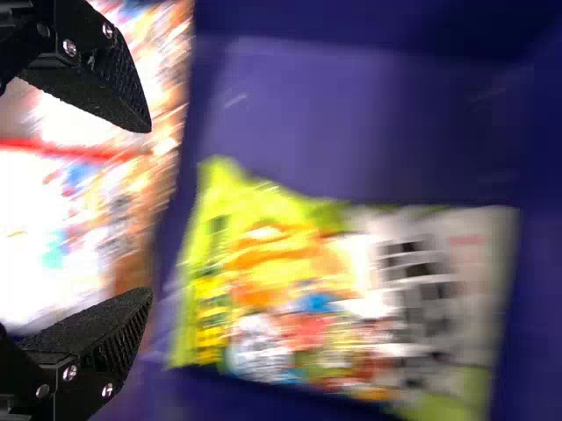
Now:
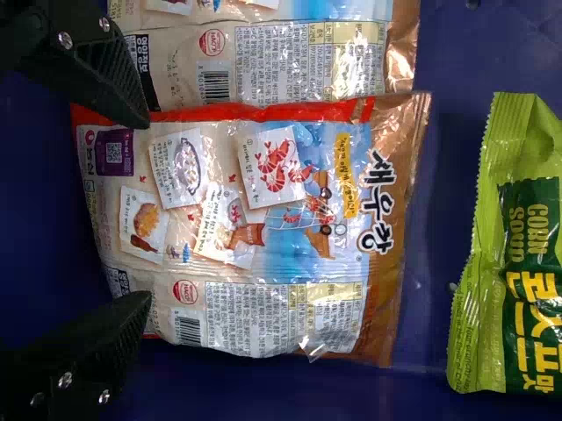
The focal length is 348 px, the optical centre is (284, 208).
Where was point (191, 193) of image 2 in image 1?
out of view
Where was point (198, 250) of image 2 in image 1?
out of view
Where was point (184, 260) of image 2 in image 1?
out of view
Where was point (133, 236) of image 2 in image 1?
out of view
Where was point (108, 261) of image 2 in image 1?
out of view
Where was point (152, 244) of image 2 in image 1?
out of view
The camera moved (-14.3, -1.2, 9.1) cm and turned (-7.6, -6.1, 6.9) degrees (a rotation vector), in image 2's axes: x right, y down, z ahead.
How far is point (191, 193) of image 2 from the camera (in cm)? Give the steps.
In image 1: out of view, so can't triangulate
Depth by eye ≈ 18.5 cm
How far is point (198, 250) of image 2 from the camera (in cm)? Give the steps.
In image 1: out of view, so can't triangulate
Depth by eye ≈ 18.9 cm
